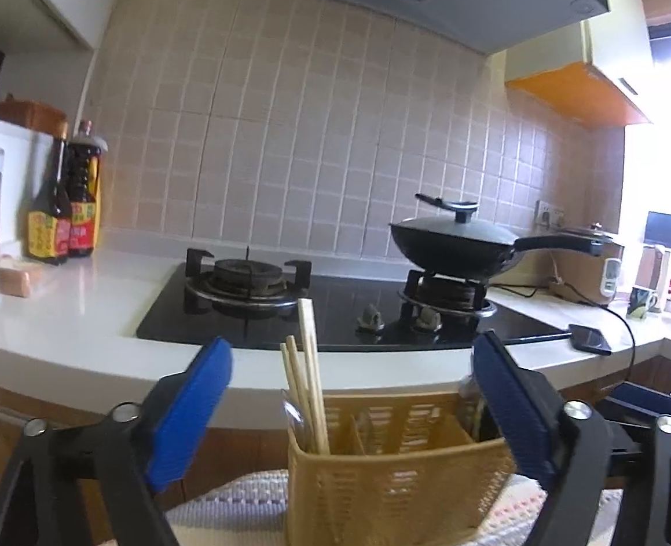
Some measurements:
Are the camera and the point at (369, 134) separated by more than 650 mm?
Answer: Yes.
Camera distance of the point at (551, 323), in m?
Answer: I'd estimate 0.677 m.
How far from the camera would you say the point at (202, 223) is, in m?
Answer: That's 0.834 m.
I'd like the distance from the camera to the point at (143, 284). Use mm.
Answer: Close to 555 mm.
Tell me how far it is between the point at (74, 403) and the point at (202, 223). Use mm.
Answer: Somewhere around 624 mm.
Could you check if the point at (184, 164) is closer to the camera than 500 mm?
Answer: No.
